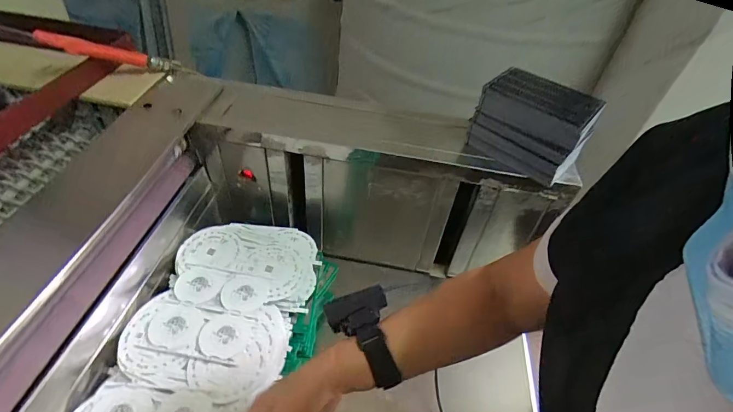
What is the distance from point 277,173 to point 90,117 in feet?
1.053

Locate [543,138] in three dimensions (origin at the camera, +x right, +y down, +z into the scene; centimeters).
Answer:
(25.3, -9.7, 55.7)

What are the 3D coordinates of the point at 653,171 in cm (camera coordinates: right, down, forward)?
(20.3, -2.5, 27.6)

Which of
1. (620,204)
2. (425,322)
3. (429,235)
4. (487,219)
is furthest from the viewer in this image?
(429,235)

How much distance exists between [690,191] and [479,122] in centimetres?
34.2

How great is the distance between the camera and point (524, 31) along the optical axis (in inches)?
39.62

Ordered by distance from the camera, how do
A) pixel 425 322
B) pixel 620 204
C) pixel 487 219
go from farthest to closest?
pixel 487 219 > pixel 425 322 > pixel 620 204

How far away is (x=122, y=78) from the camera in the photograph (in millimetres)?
662

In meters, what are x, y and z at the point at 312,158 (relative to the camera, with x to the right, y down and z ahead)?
(-0.086, -0.076, 0.624)

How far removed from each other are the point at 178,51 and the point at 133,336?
1832 millimetres

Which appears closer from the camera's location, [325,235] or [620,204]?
[620,204]

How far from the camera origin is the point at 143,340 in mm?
508

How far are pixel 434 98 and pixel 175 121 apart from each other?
2.255 feet

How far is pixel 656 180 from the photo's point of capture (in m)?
0.278

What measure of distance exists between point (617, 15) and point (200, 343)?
1.256 meters

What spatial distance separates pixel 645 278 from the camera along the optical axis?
30.0cm

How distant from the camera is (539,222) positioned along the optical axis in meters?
0.628

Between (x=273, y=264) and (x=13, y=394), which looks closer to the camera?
(x=13, y=394)

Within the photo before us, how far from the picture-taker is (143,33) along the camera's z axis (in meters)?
1.834

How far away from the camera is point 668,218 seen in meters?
0.285

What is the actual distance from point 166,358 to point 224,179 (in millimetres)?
320

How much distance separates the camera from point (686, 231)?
0.284 m

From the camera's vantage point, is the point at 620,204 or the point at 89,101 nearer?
the point at 620,204
